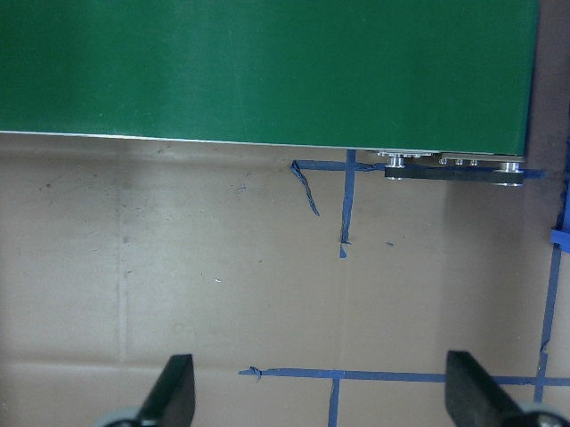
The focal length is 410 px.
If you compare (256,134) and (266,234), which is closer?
(256,134)

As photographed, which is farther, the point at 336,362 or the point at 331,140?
the point at 336,362

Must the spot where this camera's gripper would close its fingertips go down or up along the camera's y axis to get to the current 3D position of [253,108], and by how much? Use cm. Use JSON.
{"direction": "up", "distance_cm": 15.3}

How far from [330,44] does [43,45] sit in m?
0.260

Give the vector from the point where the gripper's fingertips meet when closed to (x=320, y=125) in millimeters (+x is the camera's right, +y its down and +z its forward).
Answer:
(19, -138, 218)

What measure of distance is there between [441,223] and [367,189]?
0.092m

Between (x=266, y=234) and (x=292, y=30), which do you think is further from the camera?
(x=266, y=234)

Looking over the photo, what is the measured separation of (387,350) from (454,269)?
0.121 metres

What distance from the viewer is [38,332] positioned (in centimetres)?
47.4

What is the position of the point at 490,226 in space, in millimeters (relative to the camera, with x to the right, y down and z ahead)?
(227, 14, 463)

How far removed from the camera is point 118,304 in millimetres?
471

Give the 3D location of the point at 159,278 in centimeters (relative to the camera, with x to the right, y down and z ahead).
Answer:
(-14.3, 7.4, 46.8)

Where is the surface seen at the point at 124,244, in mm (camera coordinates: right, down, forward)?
(-182, 34, 463)

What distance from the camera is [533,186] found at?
0.457 m

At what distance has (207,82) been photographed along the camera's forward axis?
0.375 meters

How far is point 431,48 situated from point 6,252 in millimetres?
493

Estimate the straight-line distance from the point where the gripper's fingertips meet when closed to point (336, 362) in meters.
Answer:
0.343

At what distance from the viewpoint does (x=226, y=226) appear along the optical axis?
0.461 m

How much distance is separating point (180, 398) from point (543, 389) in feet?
1.683

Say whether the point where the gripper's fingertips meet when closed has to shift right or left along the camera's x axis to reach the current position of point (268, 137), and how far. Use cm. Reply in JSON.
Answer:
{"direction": "left", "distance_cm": 2.8}

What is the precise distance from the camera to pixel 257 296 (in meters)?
0.471

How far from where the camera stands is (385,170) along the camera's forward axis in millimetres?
419

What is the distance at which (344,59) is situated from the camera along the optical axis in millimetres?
373

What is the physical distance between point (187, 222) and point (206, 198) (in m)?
0.034

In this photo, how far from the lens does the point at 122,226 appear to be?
460 mm
